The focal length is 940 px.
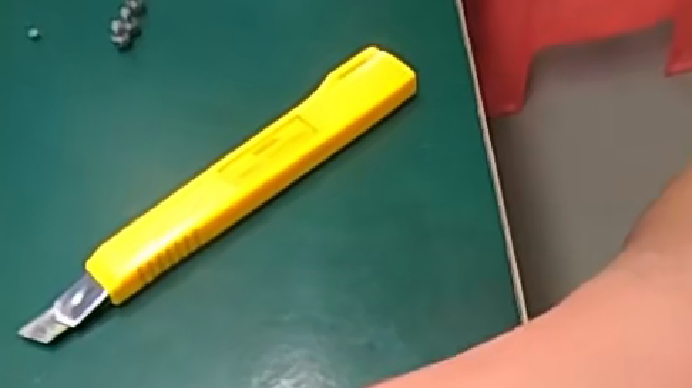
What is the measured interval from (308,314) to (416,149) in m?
0.067

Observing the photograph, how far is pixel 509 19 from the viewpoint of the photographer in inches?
47.70

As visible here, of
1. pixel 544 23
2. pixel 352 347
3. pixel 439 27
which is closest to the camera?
pixel 352 347

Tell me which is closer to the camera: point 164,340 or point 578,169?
point 164,340

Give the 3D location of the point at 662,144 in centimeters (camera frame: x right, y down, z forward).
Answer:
(50.4, -7.9, 145.9)

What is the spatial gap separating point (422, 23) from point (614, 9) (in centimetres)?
96.3

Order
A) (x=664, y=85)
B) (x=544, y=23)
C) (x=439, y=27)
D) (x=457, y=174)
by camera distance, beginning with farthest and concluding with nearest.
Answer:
1. (x=664, y=85)
2. (x=544, y=23)
3. (x=439, y=27)
4. (x=457, y=174)

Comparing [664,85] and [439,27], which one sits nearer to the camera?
[439,27]

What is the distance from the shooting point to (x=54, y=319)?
10.26 inches

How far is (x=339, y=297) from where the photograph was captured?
258 millimetres

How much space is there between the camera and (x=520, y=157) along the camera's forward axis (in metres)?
1.408

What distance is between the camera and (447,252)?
265 mm

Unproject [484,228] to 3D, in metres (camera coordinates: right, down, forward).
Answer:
(0.040, 0.010, 0.268)

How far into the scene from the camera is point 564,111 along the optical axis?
4.449ft

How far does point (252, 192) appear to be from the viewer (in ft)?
0.897

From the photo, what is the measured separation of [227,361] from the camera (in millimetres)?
248

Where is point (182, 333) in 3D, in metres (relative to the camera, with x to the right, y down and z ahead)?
(-0.044, 0.038, 0.256)

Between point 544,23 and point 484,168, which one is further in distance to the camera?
point 544,23

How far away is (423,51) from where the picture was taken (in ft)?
1.039

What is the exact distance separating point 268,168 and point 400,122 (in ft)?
0.152

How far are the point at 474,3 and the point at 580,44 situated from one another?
158mm

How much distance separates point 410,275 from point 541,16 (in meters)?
1.010
